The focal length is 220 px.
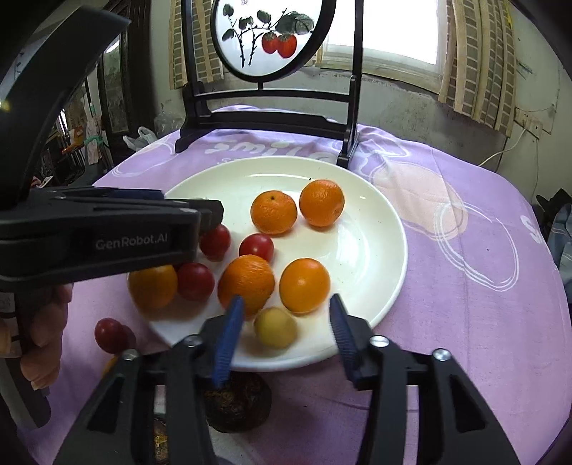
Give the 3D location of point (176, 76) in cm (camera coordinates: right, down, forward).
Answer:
(-54.6, -82.0, 74.6)

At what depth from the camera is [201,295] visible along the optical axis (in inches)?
6.02

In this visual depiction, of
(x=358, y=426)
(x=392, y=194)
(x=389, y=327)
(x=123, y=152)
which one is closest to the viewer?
(x=358, y=426)

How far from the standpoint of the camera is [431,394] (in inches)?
2.00

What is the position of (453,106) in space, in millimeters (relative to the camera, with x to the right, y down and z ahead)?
(576, -475, 487)

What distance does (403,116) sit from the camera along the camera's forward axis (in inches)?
28.75

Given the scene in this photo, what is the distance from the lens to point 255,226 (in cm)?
22.5

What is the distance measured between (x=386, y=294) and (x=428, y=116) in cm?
94.5

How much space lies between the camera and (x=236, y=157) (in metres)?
0.334

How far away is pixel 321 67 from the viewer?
718mm

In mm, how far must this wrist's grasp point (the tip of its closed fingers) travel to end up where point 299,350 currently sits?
30

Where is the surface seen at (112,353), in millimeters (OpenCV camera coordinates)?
(-144, 90, 121)

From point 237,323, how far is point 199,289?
0.222ft

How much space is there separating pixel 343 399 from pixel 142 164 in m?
0.486

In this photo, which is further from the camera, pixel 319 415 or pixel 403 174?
pixel 403 174

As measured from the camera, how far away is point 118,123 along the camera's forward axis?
1073 mm

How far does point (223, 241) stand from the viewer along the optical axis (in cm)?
18.5

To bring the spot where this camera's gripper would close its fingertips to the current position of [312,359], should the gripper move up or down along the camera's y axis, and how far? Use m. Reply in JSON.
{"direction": "down", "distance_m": 0.026}

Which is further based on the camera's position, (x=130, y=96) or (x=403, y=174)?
(x=130, y=96)

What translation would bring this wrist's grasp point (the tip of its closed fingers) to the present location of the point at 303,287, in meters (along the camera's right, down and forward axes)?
(0.009, -0.008, 0.013)

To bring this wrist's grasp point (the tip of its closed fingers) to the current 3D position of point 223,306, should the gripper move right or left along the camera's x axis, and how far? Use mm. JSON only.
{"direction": "left", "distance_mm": 44}

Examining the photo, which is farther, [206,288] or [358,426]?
[206,288]

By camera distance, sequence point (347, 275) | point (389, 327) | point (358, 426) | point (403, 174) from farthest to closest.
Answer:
point (403, 174), point (347, 275), point (389, 327), point (358, 426)

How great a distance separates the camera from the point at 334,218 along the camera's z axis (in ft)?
0.676

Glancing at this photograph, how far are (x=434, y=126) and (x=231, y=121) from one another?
837 millimetres

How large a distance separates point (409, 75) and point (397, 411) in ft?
3.338

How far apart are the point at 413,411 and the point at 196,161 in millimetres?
430
